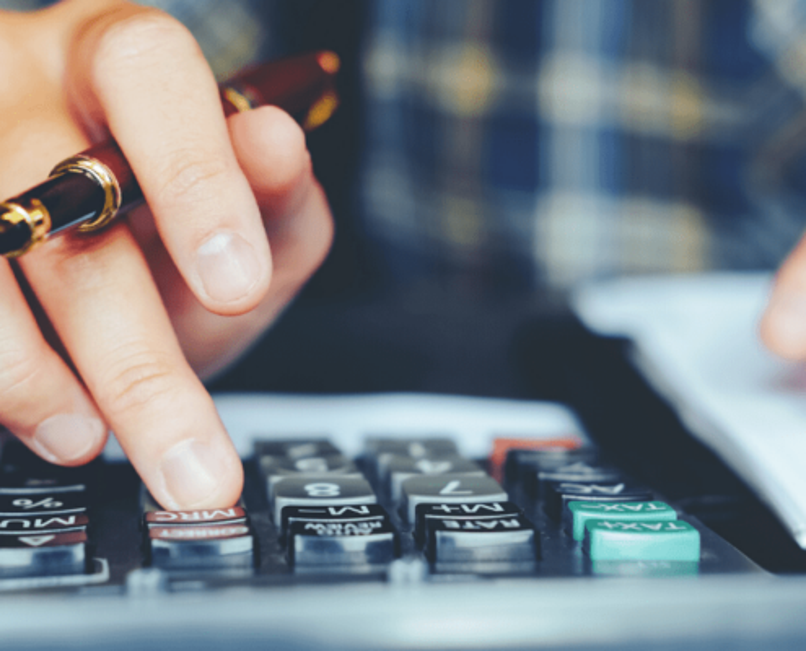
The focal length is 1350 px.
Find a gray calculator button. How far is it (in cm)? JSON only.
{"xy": [482, 541], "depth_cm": 18.5}
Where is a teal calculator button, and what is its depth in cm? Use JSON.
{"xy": [642, 541], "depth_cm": 18.8}
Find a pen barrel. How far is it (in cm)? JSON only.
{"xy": [287, 88], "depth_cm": 28.1}
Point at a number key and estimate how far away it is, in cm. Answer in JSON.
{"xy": [448, 490], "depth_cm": 20.6}
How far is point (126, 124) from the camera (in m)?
0.234
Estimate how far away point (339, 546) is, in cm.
18.2
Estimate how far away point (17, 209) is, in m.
0.195
